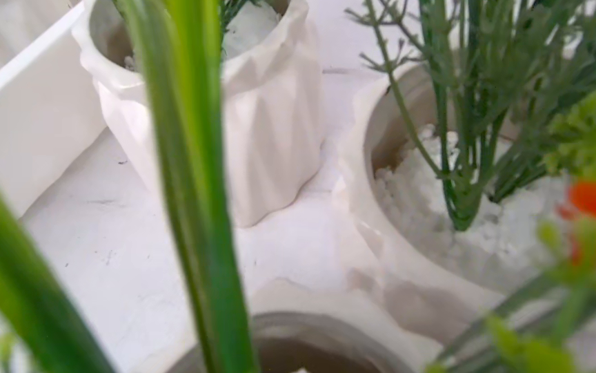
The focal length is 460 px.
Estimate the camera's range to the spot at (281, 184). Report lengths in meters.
0.19
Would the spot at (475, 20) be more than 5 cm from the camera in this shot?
yes
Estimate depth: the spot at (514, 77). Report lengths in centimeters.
9
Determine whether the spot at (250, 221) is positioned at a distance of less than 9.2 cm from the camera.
no
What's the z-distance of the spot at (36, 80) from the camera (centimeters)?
17
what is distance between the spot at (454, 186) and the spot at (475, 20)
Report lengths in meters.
0.04
